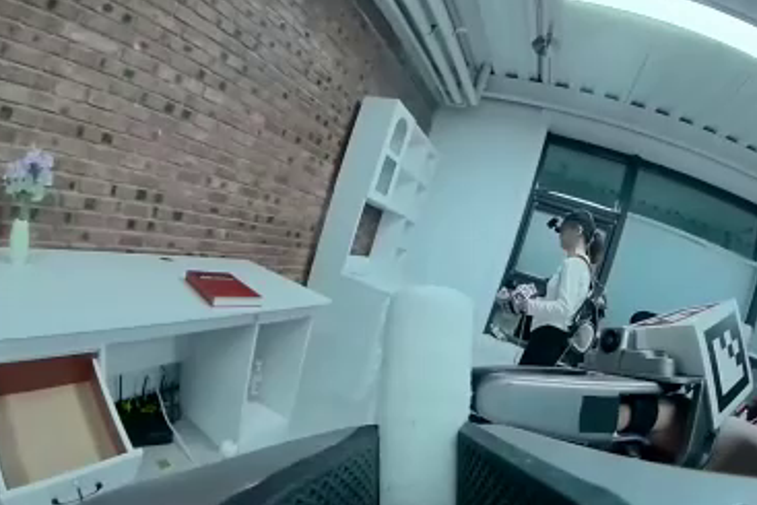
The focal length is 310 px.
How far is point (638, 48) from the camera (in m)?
1.84
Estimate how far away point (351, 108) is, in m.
2.08
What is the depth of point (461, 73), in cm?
246.6
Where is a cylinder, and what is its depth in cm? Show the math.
Position in the image: (419, 402)
Opposite edges: (378, 407), (467, 415)
Size in the image = √((467 - 378)² + (415 - 407)²) = 89 px
Real size ≈ 2.9 cm
Distance from the camera = focal length · real size / size in the image = 310 · 2.9 / 89 = 10.1 cm
